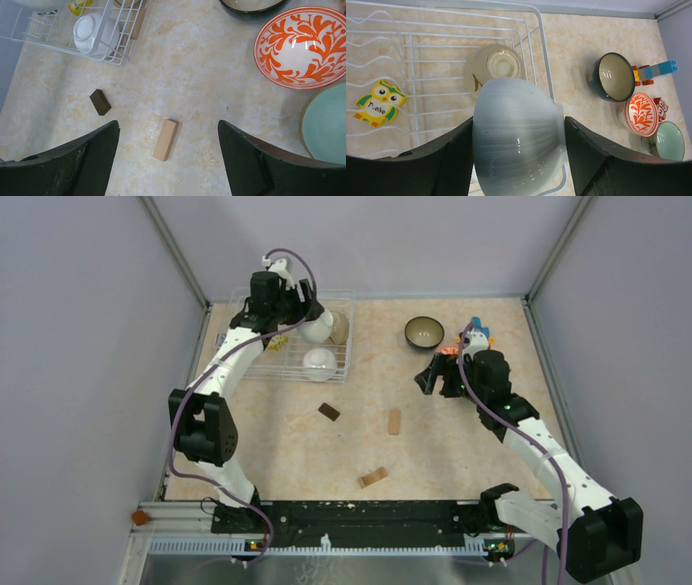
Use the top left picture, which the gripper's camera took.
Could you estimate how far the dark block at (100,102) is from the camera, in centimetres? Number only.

41.1

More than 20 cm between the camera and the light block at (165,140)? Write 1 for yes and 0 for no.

1

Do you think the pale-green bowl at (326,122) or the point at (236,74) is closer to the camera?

pale-green bowl at (326,122)

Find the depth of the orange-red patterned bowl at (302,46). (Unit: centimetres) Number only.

26.4

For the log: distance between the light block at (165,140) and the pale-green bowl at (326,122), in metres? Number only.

0.244

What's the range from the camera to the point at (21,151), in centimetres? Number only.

51.6

